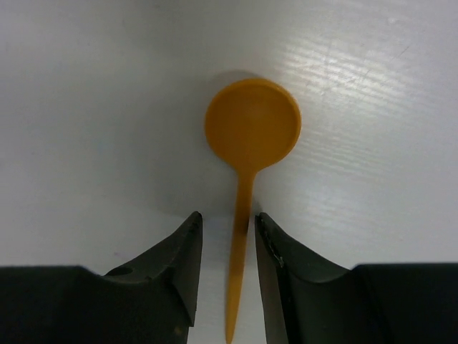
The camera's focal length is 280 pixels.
Is the gripper's aim off the orange spoon seen at (251, 132) by no more than 0.72 inches? (Y/N)
Answer:
N.
how far in front of the tool tip is the orange spoon seen at (251, 132), along the approach
Answer:
About 0.6 inches.
